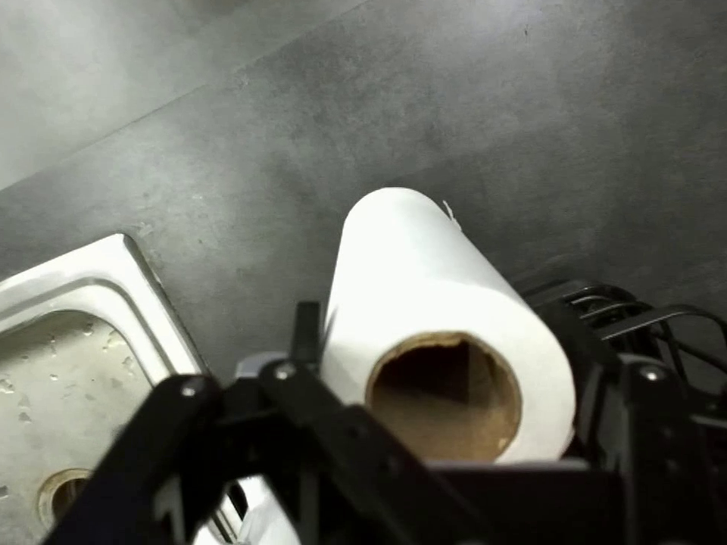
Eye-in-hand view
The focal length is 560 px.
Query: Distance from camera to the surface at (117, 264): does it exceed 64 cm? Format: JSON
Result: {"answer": false}
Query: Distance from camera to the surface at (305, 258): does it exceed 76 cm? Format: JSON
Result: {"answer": false}
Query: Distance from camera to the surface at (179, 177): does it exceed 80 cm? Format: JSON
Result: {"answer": false}
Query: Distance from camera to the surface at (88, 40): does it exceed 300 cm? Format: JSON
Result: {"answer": false}
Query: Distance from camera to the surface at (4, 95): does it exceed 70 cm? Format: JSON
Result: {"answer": true}
